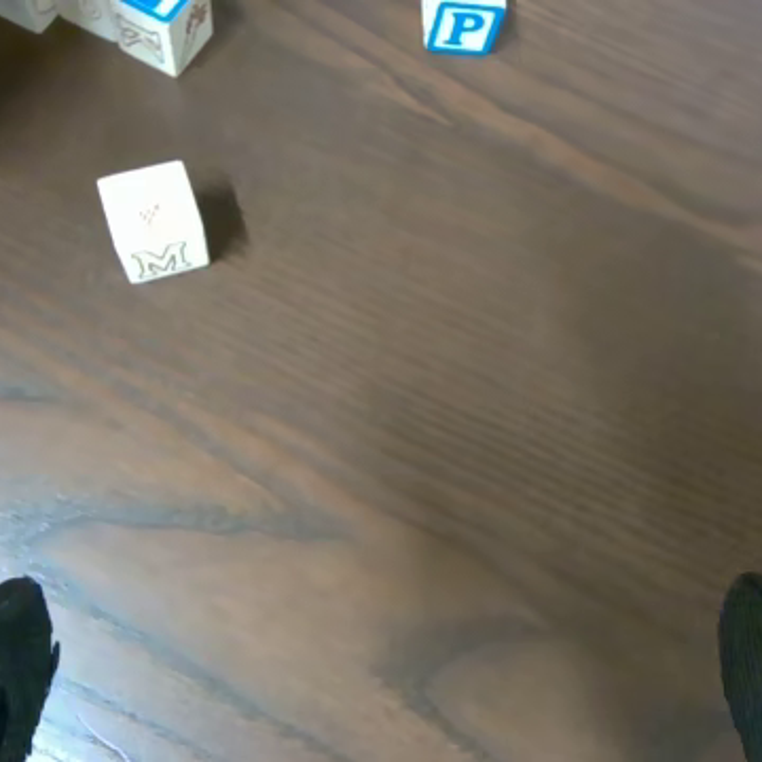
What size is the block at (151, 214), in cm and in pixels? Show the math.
Physical size ≈ 3.8 cm
Edge pixels: (140, 170), (168, 275)
Size in pixels = √((168 - 140)² + (275 - 170)²) = 109 px
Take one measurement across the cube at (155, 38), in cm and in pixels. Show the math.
Physical size ≈ 3.6 cm
Edge pixels: (119, 38), (208, 38)
Size in pixels = 208 - 119 = 89 px
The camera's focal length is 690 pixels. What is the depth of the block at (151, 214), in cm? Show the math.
Depth = focal length · physical size / size in pixels = 690 · 3.8 / 109 = 24.1 cm
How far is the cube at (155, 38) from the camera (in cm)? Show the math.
Depth = focal length · physical size / size in pixels = 690 · 3.6 / 89 = 27.9 cm
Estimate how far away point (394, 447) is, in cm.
25.6
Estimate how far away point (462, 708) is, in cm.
23.3
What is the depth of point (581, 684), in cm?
24.0
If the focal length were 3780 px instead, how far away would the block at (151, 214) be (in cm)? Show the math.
Depth = focal length · physical size / size in pixels = 3780 · 3.8 / 109 = 131.8 cm
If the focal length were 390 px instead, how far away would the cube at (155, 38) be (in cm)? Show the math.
Depth = focal length · physical size / size in pixels = 390 · 3.6 / 89 = 15.8 cm
